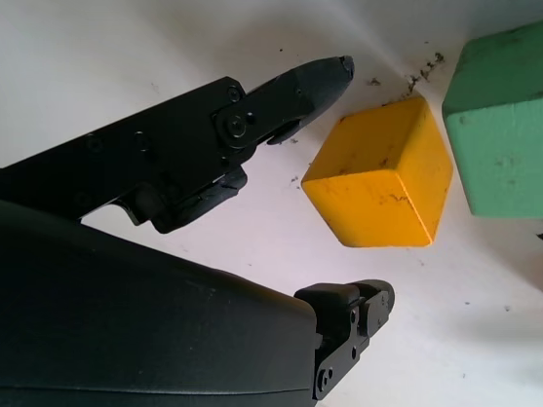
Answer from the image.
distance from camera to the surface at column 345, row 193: 6 inches
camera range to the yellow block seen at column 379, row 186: 6 inches
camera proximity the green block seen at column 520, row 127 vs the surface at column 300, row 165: the green block seen at column 520, row 127
